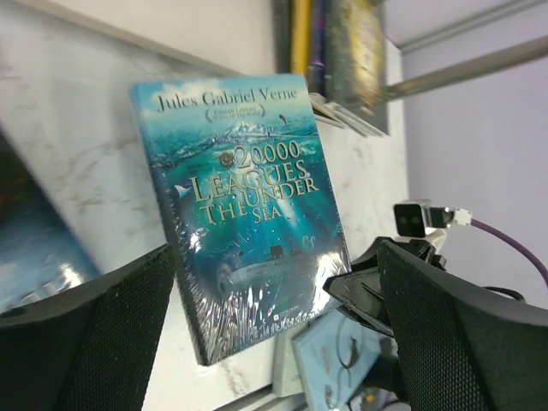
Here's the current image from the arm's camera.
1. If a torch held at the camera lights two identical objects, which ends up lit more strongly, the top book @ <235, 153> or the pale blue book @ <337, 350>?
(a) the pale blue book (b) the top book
b
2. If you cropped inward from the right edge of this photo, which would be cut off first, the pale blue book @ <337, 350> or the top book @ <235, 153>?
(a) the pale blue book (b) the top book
a
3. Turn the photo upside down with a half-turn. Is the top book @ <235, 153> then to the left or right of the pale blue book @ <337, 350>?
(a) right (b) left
a
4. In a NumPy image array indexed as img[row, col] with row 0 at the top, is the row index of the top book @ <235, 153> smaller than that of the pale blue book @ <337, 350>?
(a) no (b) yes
b
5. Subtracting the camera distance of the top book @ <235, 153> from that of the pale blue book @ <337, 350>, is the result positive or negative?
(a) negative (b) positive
b
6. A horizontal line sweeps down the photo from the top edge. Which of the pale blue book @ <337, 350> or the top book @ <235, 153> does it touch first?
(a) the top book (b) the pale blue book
a
